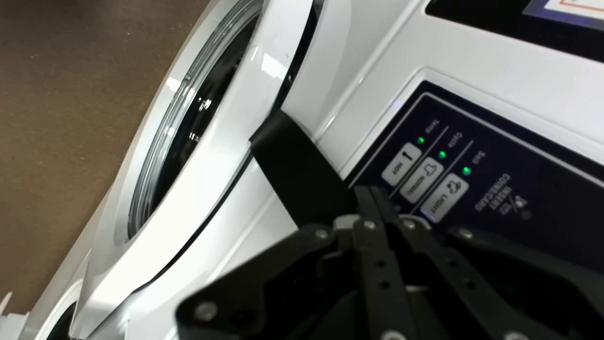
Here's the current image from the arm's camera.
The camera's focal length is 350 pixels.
Measured point to point, point [18, 89] and the black strap near [302, 170] are 995 millimeters apart.
From the camera's viewpoint, the closer of point [18, 89] and the black strap near [302, 170] is the black strap near [302, 170].
Looking at point [79, 157] and point [549, 225], the one further back is point [79, 157].
Comparing point [427, 191] with point [212, 72], the object at greater depth is point [212, 72].
